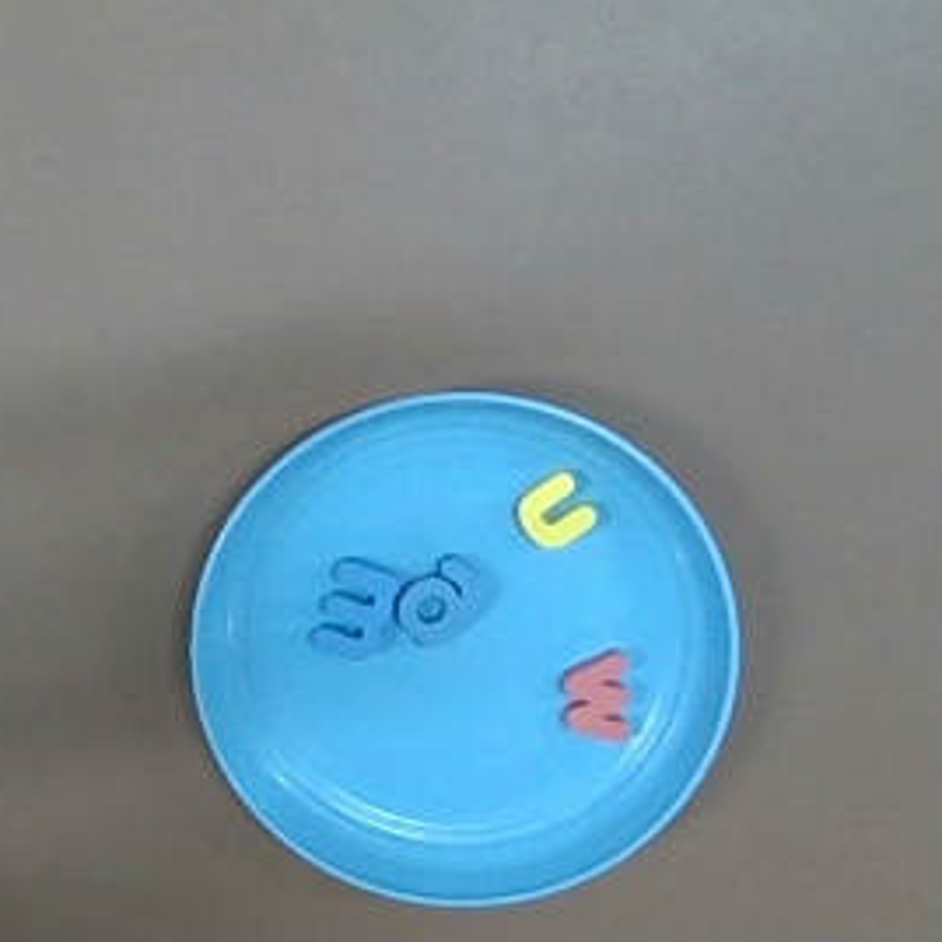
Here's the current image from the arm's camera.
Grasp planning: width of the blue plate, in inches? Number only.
7.8
